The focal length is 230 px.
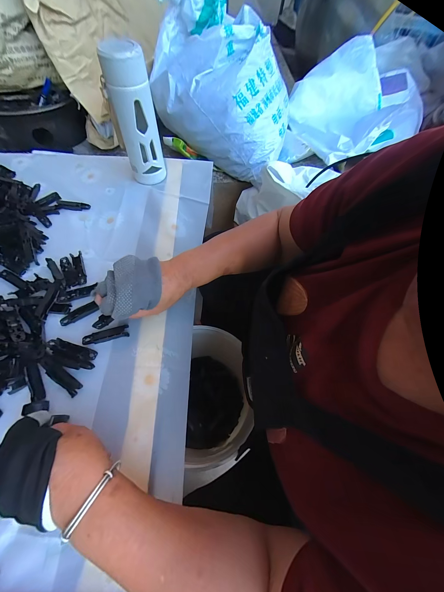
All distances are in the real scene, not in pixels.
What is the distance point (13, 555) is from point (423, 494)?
38.3cm

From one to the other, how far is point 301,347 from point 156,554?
225 mm

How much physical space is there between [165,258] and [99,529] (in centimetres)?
35.4

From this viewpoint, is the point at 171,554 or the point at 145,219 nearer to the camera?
the point at 171,554

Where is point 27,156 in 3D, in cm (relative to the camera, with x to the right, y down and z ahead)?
(-45.6, -32.7, 53.1)

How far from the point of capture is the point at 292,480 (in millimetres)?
232

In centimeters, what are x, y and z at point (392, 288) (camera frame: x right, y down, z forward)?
(14.2, -0.6, 18.9)

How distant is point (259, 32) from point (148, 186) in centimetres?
43.6

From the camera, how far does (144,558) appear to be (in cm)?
19.2

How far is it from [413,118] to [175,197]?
823 millimetres

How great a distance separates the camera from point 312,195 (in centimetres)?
29.6

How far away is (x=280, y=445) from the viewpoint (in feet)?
0.853

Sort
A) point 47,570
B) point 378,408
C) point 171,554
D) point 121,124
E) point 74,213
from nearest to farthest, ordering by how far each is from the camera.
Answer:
1. point 378,408
2. point 171,554
3. point 47,570
4. point 121,124
5. point 74,213

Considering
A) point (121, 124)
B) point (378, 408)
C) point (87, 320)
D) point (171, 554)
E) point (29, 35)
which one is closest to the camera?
point (378, 408)

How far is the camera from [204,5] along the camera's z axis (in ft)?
1.778

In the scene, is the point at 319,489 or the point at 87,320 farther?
the point at 87,320

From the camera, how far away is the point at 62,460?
0.210 meters

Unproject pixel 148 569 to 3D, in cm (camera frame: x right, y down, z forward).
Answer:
(-6.2, 23.0, 19.1)

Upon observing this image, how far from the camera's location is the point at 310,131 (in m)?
0.728

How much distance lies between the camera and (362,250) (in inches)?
8.30

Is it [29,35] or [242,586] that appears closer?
[242,586]

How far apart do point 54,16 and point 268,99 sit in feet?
1.673

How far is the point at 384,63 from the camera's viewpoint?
86.7 cm
